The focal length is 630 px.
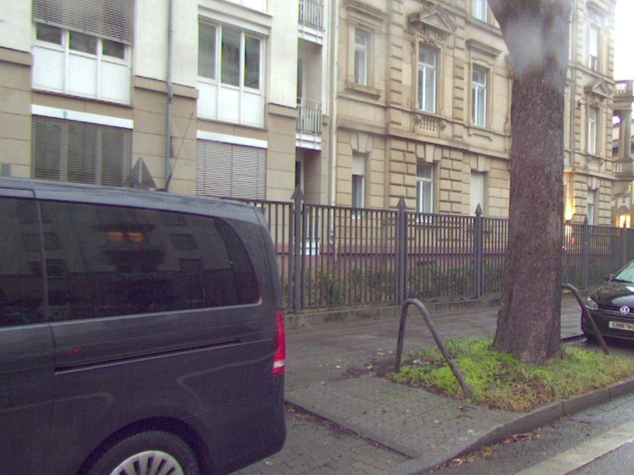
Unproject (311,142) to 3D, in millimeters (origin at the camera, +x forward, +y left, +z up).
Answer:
(18121, 140, 2630)

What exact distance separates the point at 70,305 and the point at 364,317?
8.43 meters

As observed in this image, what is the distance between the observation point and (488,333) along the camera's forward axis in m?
8.50

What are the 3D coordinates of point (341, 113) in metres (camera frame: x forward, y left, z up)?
(18.78, -0.75, 3.54)

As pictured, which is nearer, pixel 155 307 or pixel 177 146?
pixel 155 307

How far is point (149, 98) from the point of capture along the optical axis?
48.8ft

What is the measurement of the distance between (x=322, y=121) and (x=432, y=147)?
4768mm

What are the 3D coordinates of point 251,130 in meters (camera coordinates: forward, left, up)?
(16.73, 1.69, 2.69)

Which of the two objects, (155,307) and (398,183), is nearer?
(155,307)

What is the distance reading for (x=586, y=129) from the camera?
28791 mm

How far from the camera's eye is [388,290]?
1175 cm

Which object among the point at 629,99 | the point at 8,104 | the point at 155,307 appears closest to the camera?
the point at 155,307

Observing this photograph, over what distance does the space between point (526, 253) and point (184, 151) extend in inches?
410

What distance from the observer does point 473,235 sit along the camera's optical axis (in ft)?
44.3

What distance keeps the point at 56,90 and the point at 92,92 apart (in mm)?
771

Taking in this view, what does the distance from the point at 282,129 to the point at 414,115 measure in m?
5.47

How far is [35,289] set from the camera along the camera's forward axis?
2.87 meters

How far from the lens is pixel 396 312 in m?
11.6

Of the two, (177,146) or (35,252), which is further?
(177,146)

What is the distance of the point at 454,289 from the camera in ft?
44.5

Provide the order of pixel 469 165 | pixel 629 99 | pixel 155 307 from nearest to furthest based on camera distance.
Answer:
pixel 155 307
pixel 469 165
pixel 629 99

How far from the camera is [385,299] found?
11.6 m

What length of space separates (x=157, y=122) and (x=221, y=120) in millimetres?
1727
